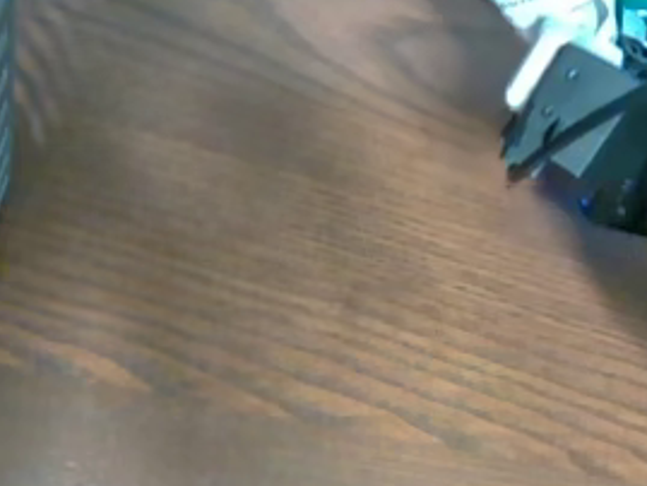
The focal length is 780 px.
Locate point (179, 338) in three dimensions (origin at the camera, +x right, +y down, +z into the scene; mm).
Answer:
(-75, 50, 411)

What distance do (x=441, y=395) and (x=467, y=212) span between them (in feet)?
0.385

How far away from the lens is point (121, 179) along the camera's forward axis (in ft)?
1.422

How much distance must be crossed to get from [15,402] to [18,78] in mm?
177

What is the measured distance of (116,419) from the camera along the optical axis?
0.389 meters

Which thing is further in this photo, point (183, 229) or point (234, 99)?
point (234, 99)

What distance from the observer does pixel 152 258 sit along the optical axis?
16.63 inches

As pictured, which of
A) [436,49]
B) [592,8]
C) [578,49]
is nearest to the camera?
[578,49]

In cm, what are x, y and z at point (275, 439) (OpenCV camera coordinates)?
(-2.5, 10.3, 40.5)

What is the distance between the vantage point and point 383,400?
16.83 inches

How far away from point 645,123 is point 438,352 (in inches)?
6.67

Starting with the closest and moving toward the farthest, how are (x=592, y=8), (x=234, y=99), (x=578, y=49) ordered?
(x=578, y=49), (x=592, y=8), (x=234, y=99)

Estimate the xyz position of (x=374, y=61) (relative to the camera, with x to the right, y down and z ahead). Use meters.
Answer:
(0.033, -0.114, 0.505)

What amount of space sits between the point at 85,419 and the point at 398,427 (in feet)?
0.537

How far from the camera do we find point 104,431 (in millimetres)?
385

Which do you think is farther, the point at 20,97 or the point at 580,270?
the point at 580,270

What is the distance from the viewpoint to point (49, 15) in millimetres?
457

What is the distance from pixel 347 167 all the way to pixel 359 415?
148mm

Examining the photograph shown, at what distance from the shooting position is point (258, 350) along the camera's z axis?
0.420 meters

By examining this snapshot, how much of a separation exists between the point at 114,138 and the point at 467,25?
249 millimetres

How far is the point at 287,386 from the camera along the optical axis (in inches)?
16.40

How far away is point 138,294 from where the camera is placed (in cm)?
41.4

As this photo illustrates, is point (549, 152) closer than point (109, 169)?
Yes
